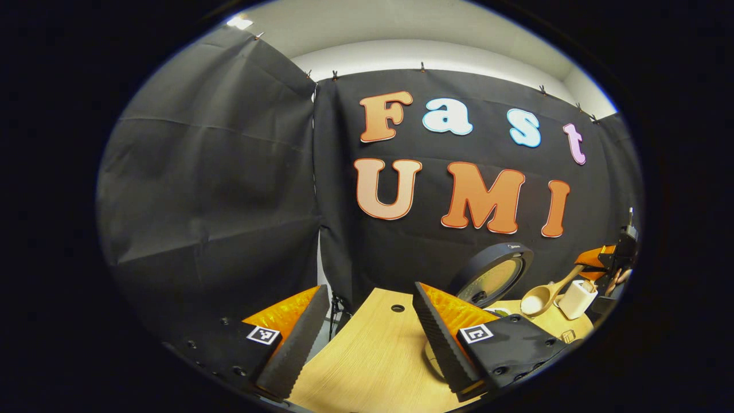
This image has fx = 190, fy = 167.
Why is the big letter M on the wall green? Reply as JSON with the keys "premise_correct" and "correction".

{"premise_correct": false, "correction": "The letter M is orange, not green."}

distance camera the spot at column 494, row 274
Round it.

~33 cm

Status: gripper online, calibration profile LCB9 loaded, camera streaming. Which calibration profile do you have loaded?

Profile LCB9

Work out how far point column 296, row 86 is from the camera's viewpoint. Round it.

~77 cm

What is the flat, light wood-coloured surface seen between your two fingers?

It is a table top.

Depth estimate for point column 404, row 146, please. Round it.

~81 cm

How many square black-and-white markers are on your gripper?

Two markers

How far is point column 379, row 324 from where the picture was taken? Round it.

~55 cm

